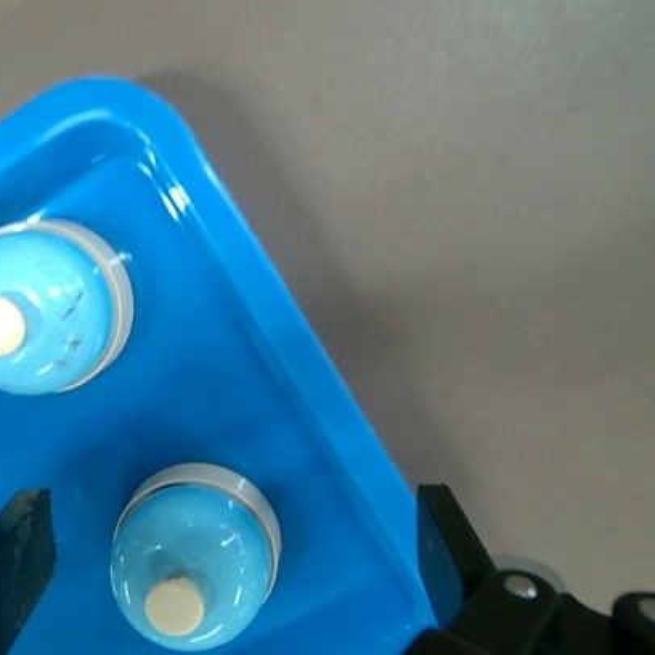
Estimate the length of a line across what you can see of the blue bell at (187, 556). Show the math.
Real span ≈ 5.9 cm
Edge pixels: (113, 545), (277, 570)
Apparent span = √((277 − 113)² + (570 − 545)²) = 166 px
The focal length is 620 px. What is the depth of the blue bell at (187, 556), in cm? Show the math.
Distance from the camera = focal length × real span ÷ apparent span = 620 × 5.9 ÷ 166 = 22.0 cm
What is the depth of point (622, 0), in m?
0.210
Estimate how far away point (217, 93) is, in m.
0.227
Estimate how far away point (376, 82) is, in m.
0.221
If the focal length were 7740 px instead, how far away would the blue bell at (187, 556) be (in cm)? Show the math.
Distance from the camera = focal length × real span ÷ apparent span = 7740 × 5.9 ÷ 166 = 275.1 cm
